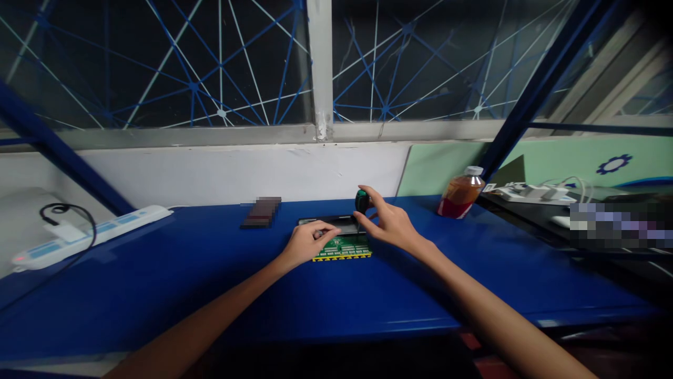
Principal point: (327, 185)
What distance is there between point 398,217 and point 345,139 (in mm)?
391

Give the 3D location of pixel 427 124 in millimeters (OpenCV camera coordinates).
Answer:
(331, -266, 535)

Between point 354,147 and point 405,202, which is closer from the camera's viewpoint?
point 354,147

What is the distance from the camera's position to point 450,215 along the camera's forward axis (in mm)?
426

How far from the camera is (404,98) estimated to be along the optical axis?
1.596 feet

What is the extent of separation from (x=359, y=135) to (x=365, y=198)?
1.166 ft

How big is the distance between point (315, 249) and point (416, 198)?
1.369ft

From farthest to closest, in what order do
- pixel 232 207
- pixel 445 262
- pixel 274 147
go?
pixel 232 207, pixel 274 147, pixel 445 262

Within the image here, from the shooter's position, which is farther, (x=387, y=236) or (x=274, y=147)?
(x=274, y=147)

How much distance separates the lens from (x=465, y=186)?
386 mm

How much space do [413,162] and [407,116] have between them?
20.2 centimetres

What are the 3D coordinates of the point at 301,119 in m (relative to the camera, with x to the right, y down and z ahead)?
(-0.079, -0.258, 0.477)

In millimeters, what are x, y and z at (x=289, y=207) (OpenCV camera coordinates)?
(-121, 90, 509)

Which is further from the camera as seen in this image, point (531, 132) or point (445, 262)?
point (531, 132)

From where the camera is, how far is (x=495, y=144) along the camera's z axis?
457 mm

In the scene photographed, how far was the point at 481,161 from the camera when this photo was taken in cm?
49.7

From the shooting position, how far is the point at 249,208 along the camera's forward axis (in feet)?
1.61

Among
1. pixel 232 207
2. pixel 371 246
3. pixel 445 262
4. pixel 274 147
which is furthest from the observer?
pixel 232 207

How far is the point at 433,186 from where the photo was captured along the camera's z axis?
1.774 ft

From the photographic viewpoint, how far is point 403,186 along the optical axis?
0.54 meters

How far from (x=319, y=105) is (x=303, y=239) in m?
0.44

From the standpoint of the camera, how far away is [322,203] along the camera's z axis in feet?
1.77

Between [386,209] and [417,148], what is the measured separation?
322mm
